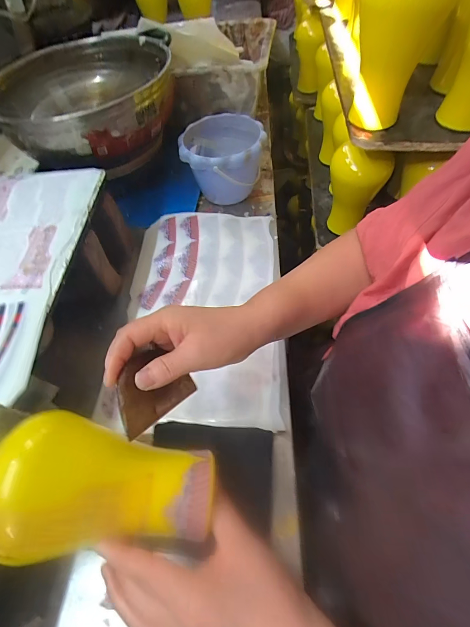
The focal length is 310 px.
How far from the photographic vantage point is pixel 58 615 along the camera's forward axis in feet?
1.04

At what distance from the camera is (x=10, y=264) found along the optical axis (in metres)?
0.40

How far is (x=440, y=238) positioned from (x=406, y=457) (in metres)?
0.15

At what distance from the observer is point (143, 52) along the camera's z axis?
0.62m

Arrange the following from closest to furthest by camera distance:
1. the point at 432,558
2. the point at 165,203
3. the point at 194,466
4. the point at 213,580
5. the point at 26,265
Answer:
the point at 432,558 → the point at 213,580 → the point at 194,466 → the point at 26,265 → the point at 165,203

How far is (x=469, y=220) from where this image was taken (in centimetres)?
20.9

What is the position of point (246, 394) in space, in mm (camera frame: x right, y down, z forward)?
(16, 109, 415)

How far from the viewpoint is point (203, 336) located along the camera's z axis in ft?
0.84

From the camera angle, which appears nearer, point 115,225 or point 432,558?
point 432,558

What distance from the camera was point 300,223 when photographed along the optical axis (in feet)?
3.71

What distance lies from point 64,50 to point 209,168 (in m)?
0.48

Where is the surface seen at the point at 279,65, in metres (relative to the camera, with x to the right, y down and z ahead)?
(0.217, -1.206, 1.508)

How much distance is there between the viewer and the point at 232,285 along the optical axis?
528mm

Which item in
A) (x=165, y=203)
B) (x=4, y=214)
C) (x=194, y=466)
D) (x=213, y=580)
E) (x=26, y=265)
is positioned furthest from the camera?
(x=165, y=203)

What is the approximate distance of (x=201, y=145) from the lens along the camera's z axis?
2.017 feet

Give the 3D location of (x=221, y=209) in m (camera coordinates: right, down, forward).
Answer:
(-0.028, -0.211, 0.625)

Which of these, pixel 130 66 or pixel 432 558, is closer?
pixel 432 558

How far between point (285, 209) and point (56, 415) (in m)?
1.12

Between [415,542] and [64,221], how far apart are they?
0.50 meters

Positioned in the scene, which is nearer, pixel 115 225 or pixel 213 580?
pixel 213 580

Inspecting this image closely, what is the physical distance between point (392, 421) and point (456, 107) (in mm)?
445

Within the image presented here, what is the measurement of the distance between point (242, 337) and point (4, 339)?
269mm

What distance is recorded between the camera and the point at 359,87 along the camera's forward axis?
429 millimetres
